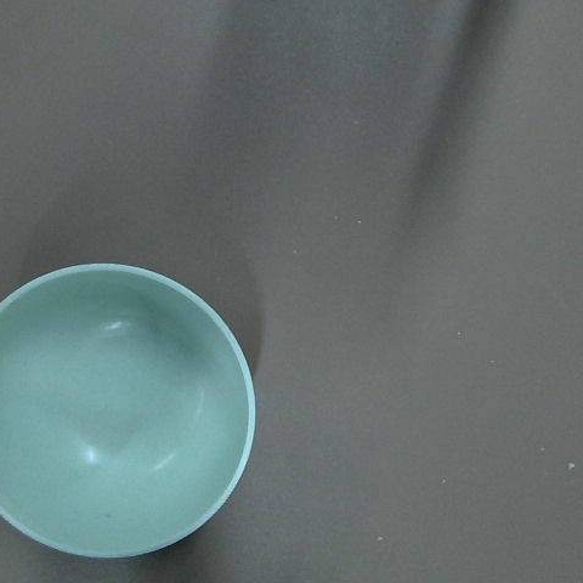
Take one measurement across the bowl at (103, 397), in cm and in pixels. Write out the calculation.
Physical span ~ 13.3 cm
Opposite edges: (104, 264), (104, 556)
Apparent span = 556 - 264 = 292 px
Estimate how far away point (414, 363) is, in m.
0.308
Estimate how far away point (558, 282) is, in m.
0.306
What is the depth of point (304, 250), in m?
0.303
